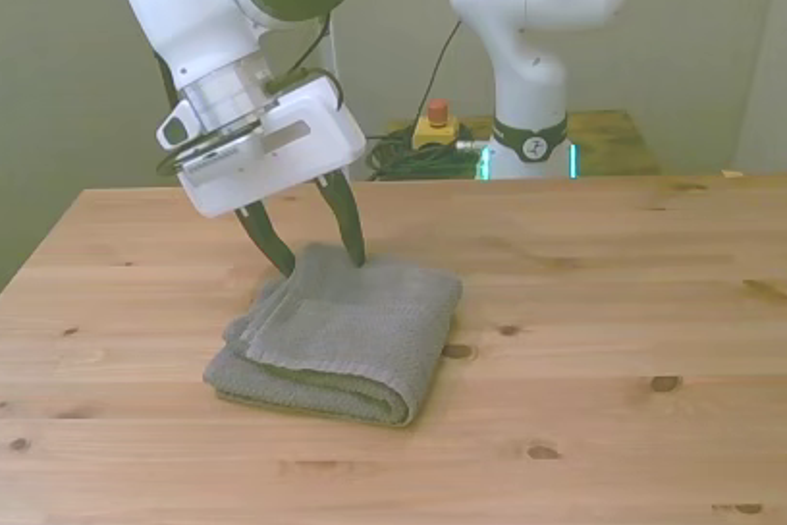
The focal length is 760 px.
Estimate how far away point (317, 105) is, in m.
0.67
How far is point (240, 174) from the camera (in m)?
0.74
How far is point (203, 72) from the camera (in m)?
0.67
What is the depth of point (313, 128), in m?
0.69
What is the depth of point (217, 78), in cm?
67.3
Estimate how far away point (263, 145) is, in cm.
71.7
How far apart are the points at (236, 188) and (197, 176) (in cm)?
4.4
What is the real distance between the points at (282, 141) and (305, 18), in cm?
12.0
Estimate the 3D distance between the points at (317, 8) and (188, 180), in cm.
23.5
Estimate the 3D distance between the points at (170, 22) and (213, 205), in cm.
19.0
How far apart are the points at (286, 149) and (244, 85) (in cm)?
6.8
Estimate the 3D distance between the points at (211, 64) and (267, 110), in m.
0.06
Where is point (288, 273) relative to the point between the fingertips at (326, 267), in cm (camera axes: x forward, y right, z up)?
0.9, -4.1, -0.6
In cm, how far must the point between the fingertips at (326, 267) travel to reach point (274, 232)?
6.6
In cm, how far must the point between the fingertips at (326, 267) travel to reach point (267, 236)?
6.8
